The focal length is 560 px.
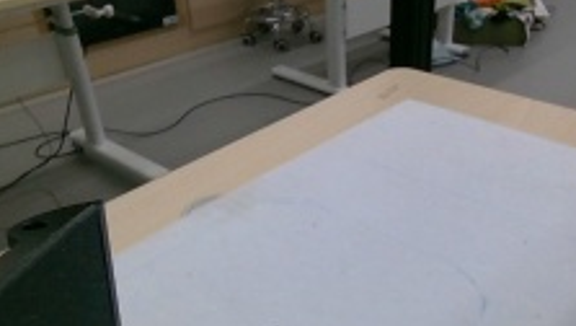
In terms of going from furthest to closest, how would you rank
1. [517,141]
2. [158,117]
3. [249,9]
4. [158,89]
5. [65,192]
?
[249,9] > [158,89] > [158,117] > [65,192] > [517,141]

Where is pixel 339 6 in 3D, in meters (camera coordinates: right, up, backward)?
(0.198, 0.581, -2.139)

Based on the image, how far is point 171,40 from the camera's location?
2826 mm

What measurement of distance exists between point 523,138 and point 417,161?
10.3cm

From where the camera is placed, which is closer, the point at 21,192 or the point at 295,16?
the point at 21,192

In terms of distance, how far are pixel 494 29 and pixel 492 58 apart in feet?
0.73

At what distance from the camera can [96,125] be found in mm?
1866

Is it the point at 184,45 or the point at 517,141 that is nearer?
the point at 517,141

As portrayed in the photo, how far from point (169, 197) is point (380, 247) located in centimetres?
18.9

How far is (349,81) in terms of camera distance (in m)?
2.43

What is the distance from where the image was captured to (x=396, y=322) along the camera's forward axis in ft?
0.95

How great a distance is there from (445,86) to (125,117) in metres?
1.84

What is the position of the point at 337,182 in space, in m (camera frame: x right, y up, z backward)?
(0.037, -0.015, -0.420)

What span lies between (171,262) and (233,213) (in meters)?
0.06

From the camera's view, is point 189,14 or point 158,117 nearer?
point 158,117

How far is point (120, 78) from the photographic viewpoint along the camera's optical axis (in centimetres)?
265.1

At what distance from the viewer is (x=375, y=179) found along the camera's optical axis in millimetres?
419

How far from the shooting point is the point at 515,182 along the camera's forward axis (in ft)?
1.32

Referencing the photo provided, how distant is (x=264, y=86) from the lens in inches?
98.12

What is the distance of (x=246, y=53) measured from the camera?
2884mm

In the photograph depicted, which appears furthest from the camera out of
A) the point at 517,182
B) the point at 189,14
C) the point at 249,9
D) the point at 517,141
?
the point at 249,9

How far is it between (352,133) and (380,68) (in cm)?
210.7

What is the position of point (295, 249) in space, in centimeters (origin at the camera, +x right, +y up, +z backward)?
(0.5, -5.5, -35.1)
